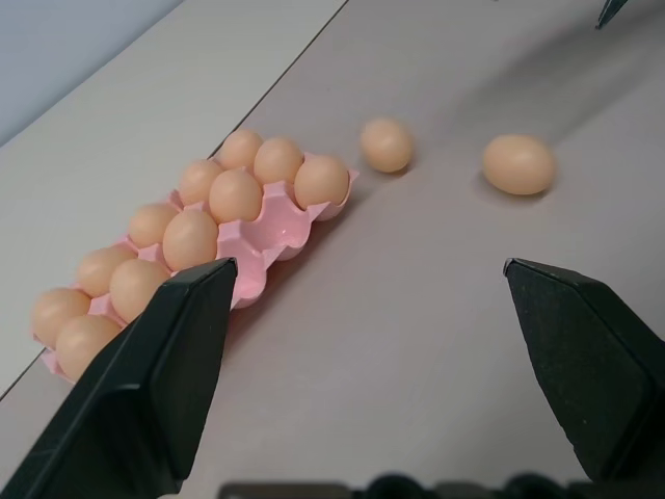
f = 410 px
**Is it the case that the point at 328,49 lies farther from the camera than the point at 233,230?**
Yes

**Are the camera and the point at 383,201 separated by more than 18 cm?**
Yes

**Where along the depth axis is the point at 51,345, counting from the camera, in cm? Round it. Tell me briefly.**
Around 27 cm.

